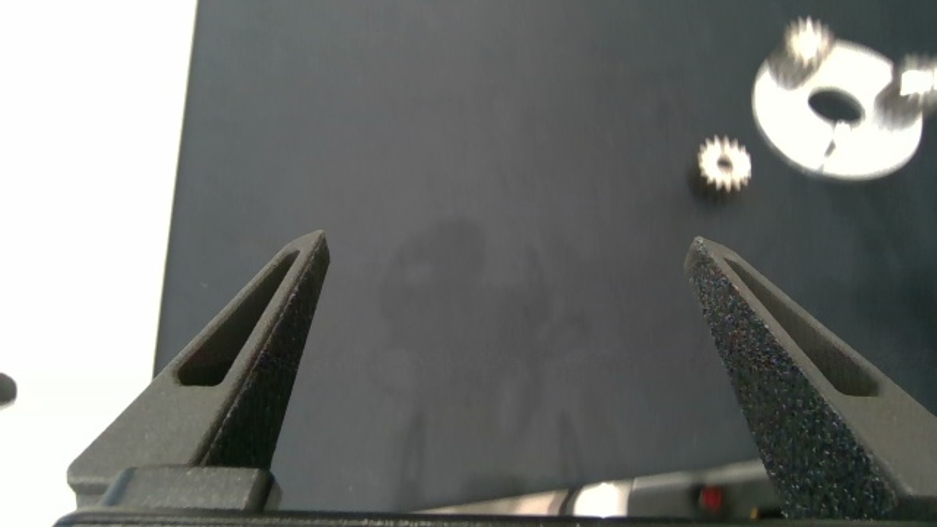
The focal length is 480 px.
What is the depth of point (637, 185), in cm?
41.1
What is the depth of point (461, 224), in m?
0.404
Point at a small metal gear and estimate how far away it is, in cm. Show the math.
Pixel: (723, 154)
Edges: (699, 164), (750, 164)
Size in the image = 750 - 699 = 51 px
Actual size ≈ 4.1 cm
Distance = focal length × actual size / size in the image = 480 × 4.1 / 51 = 38.6 cm
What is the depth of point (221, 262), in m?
0.399
